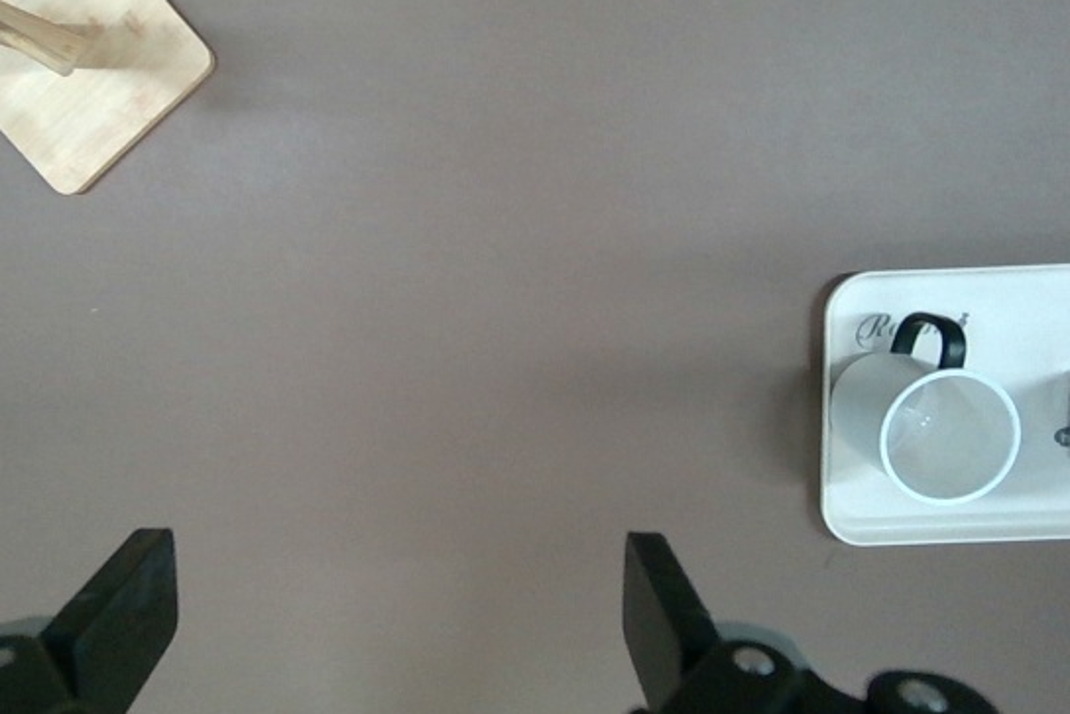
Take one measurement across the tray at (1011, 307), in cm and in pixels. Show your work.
Physical size ≈ 21.9 cm
Opposite edges: (945, 270), (945, 541)
Size in pixels = 541 − 270 = 271 px
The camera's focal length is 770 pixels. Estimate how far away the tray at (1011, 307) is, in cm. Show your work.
Distance = focal length × physical size / size in pixels = 770 × 21.9 / 271 = 62.2 cm
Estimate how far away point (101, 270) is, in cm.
59.6
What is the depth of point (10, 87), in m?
0.571
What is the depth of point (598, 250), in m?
0.589
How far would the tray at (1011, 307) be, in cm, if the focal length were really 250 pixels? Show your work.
Distance = focal length × physical size / size in pixels = 250 × 21.9 / 271 = 20.2 cm
